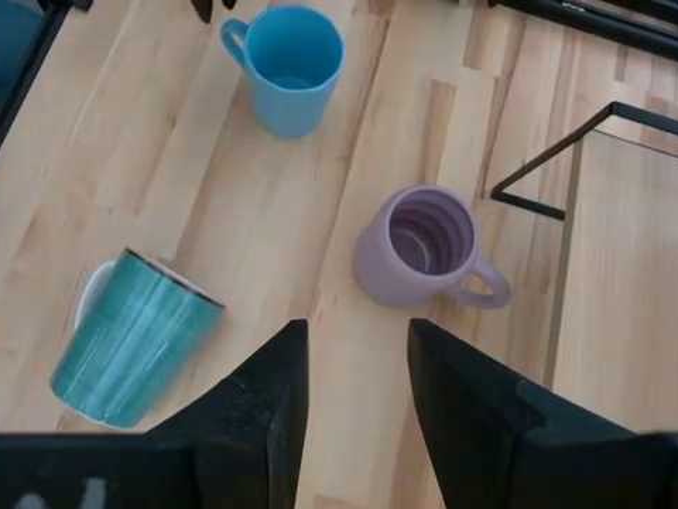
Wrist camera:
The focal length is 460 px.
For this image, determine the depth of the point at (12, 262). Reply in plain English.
I'd say 404 millimetres.
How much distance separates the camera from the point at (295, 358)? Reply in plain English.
Its depth is about 83 millimetres.
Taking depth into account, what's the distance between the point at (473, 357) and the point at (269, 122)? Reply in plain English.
411 millimetres
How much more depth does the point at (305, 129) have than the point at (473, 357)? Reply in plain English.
Around 382 millimetres, I think.
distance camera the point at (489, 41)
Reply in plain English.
The depth is 550 millimetres.
